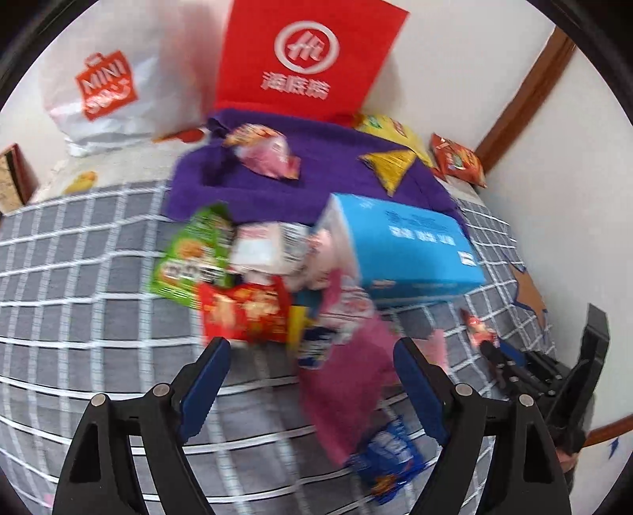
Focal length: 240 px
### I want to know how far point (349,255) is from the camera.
16.8 cm

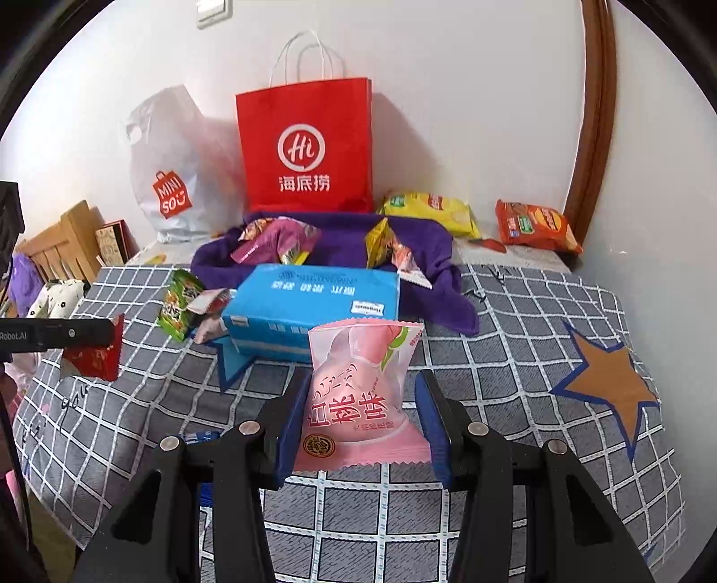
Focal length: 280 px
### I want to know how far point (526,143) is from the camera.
42.4 cm

